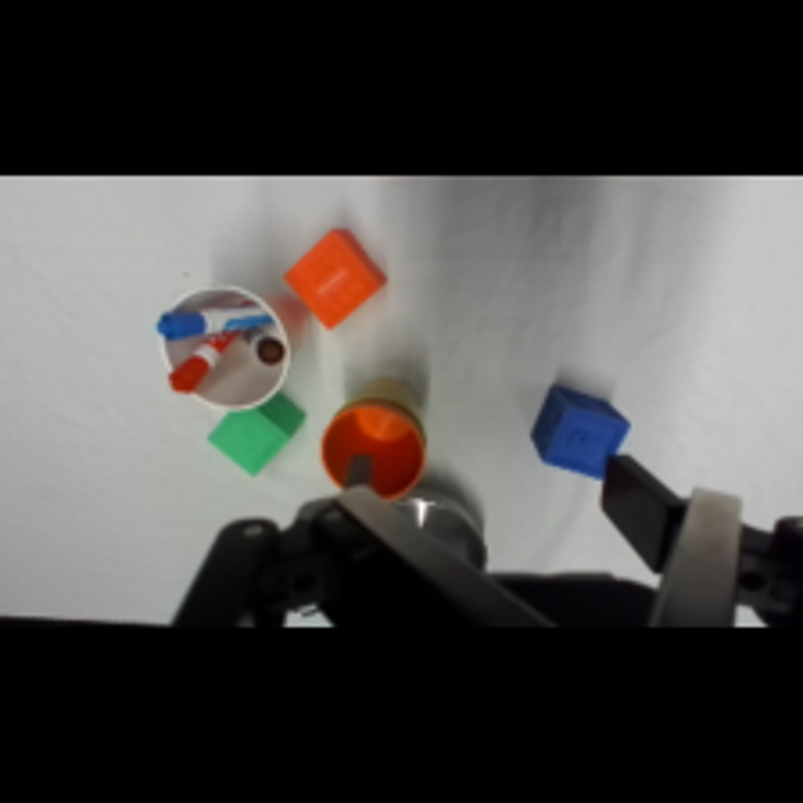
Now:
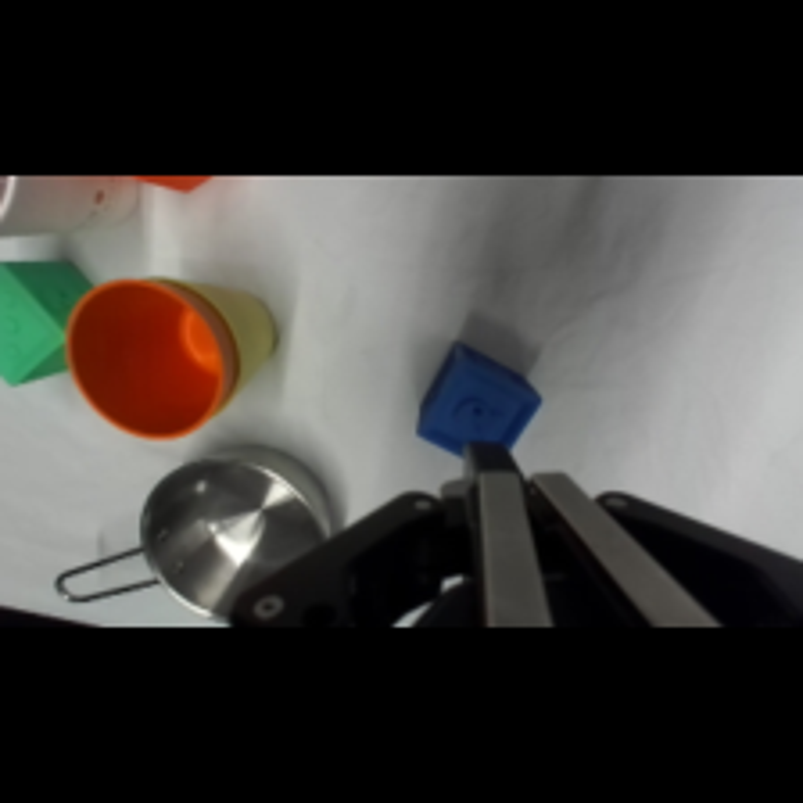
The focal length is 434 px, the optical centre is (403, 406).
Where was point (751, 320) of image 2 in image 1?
[777, 332]
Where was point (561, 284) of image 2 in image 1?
[625, 332]
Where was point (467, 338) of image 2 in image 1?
[560, 382]
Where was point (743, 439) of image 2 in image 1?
[787, 417]
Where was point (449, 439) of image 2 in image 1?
[568, 461]
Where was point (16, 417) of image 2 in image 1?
[234, 492]
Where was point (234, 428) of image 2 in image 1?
hidden
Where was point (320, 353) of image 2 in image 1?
[451, 411]
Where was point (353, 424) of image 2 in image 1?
[481, 457]
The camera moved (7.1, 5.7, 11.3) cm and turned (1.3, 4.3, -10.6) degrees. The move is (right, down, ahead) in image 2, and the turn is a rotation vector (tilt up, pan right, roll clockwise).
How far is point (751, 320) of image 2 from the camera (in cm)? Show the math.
Match in image 1: (777, 332)
Lens distortion: small
Corrected for the turn = (777, 332) rotated by (-1.3, -4.3, 10.6) degrees = (729, 409)
Parallax in y = 409 - 320 = 89 px
Pixels from centre = 409 - 406 = 3 px
Depth = (focal length × move down - pixels from centre × move ahead) / parallax = (434 × 5.7 - 3 × 11.3) / 89 = (2473.8 - 33.9) / 89 = 2439.9 / 89 = 27.4 cm
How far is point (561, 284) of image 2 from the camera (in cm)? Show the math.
Match in image 1: (625, 332)
Lens distortion: small
Corrected for the turn = (625, 332) rotated by (-1.3, -4.3, 10.6) degrees = (593, 382)
Parallax in y = 382 - 284 = 98 px
Pixels from centre = 382 - 406 = -24 px
Depth = (focal length × move down - pixels from centre × move ahead) / parallax = (434 × 5.7 - (-24) × 11.3) / 98 = (2473.8 - (-271.2)) / 98 = 2745 / 98 = 28.0 cm
